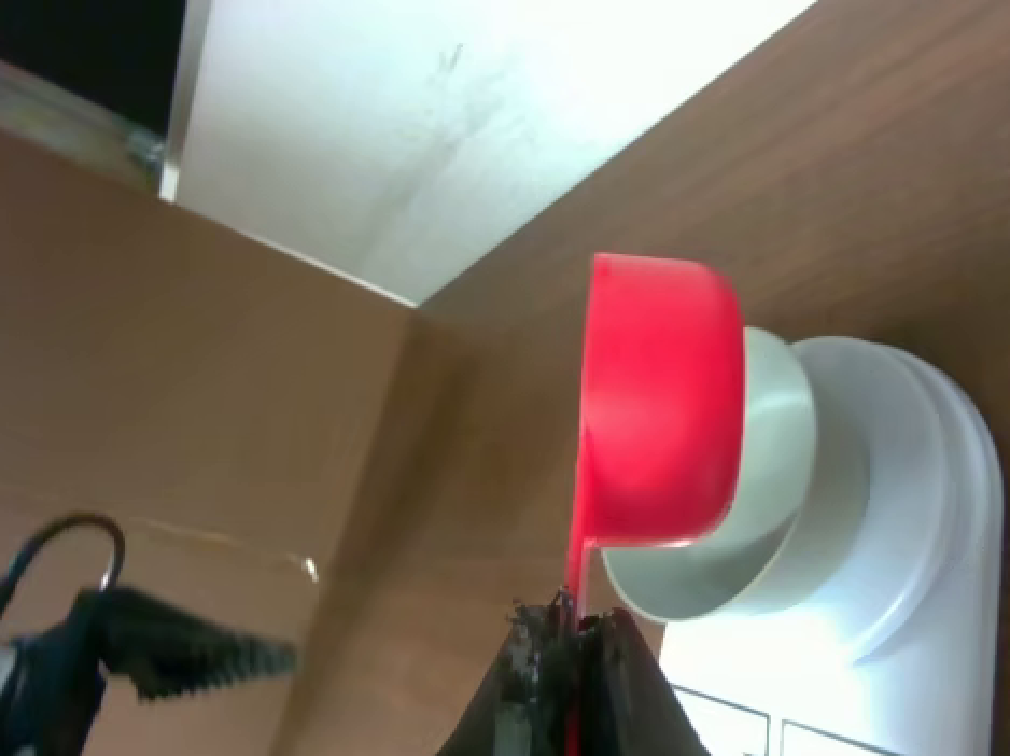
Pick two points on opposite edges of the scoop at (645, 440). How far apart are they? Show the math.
Physical size ≈ 2.5 cm
Edge pixels: (579, 435), (740, 448)
Size in pixels = √((740 − 579)² + (448 − 435)²) = 162 px
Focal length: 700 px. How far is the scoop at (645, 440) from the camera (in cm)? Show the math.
Depth = focal length × physical size ÷ size in pixels = 700 × 2.5 ÷ 162 = 10.8 cm
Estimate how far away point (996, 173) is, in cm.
31.2
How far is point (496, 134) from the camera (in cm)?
69.5
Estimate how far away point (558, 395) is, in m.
0.58
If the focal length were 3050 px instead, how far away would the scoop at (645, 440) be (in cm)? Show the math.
Depth = focal length × physical size ÷ size in pixels = 3050 × 2.5 ÷ 162 = 47.1 cm
